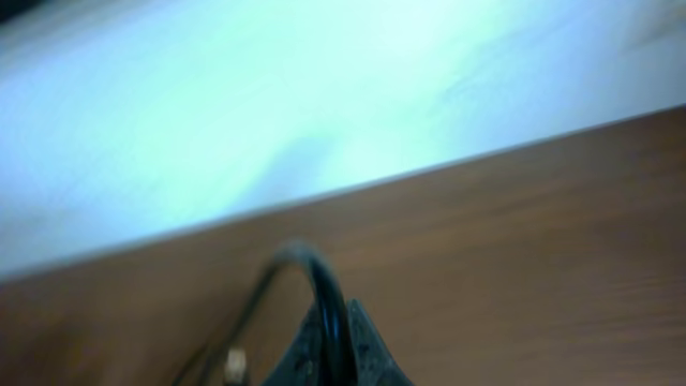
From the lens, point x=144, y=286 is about 64 cm away.
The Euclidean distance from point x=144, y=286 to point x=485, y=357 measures 58 cm.
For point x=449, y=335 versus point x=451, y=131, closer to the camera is point x=449, y=335.
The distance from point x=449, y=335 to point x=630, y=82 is 40 cm.
